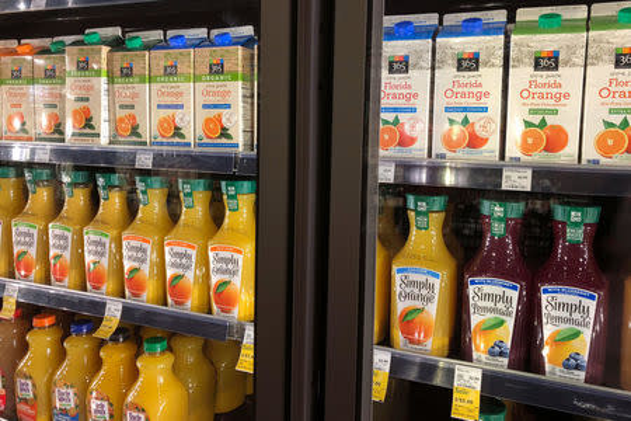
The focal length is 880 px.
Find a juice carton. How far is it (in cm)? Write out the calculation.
Position in the image: (546, 84)
Edge pixels: (539, 160), (553, 7)
Apparent size = √((553 - 539)² + (160 - 7)²) = 154 px
Physical size ≈ 24.4 cm
Depth = focal length · physical size / apparent size = 880 · 24.4 / 154 = 139.4 cm
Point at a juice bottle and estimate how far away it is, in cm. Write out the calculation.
Position in the image: (571, 302)
Edge pixels: (570, 378), (574, 206)
Apparent size = √((574 - 570)² + (378 - 206)²) = 172 px
Physical size ≈ 27.6 cm
Depth = focal length · physical size / apparent size = 880 · 27.6 / 172 = 141.2 cm
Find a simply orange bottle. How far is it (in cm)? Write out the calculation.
Position in the image: (234, 253)
Edge pixels: (230, 316), (239, 181)
Apparent size = √((239 - 230)² + (316 - 181)²) = 135 px
Physical size ≈ 25.3 cm
Depth = focal length · physical size / apparent size = 880 · 25.3 / 135 = 164.9 cm
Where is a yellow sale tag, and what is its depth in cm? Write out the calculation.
Position in the image: (247, 351)
Edge pixels: (246, 372), (250, 324)
Apparent size = √((250 - 246)² + (372 - 324)²) = 48 px
Physical size ≈ 8.3 cm
Depth = focal length · physical size / apparent size = 880 · 8.3 / 48 = 152.2 cm
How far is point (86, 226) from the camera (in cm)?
179.8
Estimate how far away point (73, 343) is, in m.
1.83
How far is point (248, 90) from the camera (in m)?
1.65
